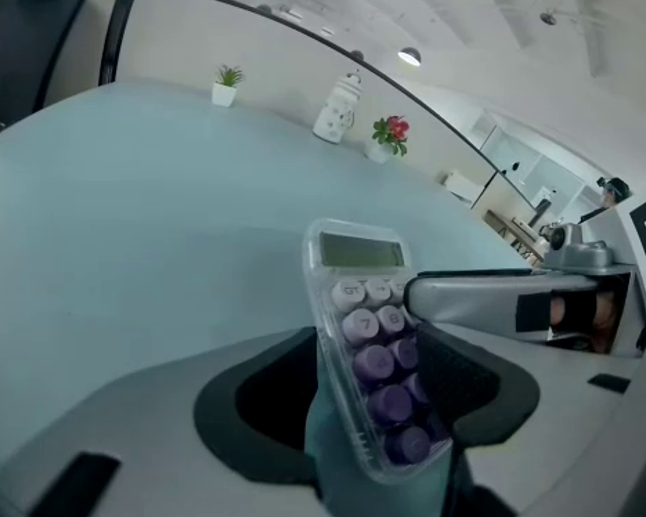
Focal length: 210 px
Q1. Please tell me the depth of the small plant located at (226,79) as seen from the camera.
(A) 60.2 inches
(B) 28.2 inches
(C) 128.6 inches
(D) 13.2 inches
A1. D

Q2. What's the depth to the surface at (184,148)?
(A) 15.5 inches
(B) 8.5 inches
(C) 4.6 inches
A2. B

Q3. Find out if the surface at (505,302) is farther than 1 inch from the camera
(A) No
(B) Yes
A3. B

